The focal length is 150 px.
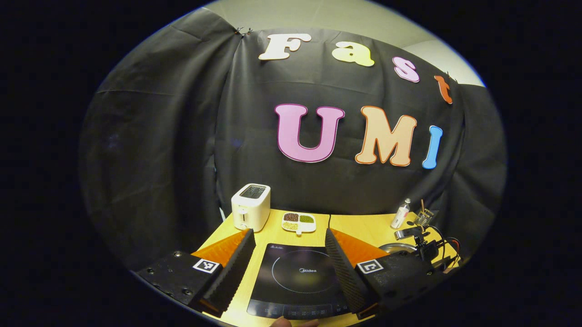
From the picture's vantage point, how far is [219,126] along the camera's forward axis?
645 mm

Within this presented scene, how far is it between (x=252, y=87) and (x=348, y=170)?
2.085 ft

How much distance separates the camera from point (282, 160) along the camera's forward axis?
65.5cm

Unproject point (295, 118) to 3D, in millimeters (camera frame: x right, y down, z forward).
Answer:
(17, -236, 606)

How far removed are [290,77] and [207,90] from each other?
1.321ft

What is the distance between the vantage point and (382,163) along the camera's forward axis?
0.607 meters

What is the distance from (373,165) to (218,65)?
97.7 cm

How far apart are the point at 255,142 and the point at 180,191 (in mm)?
431

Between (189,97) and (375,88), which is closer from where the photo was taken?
(189,97)

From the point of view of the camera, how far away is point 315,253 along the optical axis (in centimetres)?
37.0

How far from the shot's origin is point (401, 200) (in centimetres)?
64.3

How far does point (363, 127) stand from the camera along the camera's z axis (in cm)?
57.9

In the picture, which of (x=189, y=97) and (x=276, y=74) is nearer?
(x=189, y=97)

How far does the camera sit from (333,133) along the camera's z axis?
1.971 ft

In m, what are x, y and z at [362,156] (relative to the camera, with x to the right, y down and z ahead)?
(0.320, -0.045, 0.605)

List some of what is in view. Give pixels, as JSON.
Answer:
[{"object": "cooktop", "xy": [298, 276]}]

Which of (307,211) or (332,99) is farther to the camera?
(307,211)

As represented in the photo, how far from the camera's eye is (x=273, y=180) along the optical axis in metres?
0.681
